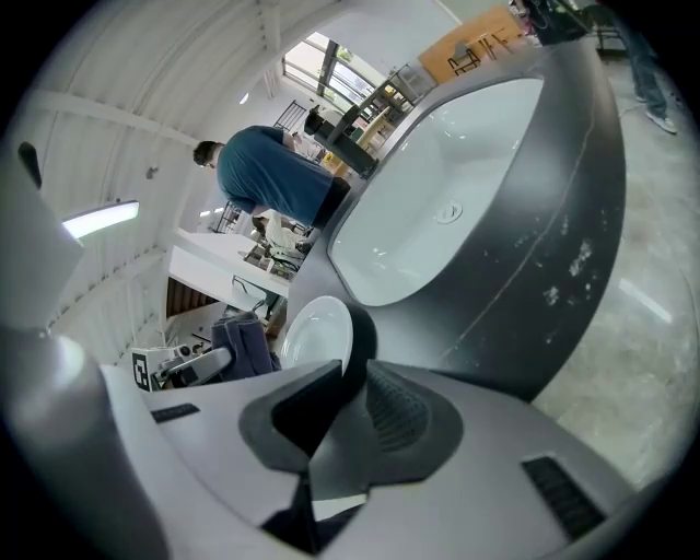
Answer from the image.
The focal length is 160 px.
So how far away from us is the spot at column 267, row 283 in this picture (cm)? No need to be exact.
284 cm
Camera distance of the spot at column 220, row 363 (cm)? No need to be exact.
16 cm
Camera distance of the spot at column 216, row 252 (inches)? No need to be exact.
93 in
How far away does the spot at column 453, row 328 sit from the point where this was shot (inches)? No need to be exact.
4 in
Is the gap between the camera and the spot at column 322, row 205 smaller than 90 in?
yes
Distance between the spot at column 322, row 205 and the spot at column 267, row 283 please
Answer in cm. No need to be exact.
231 cm
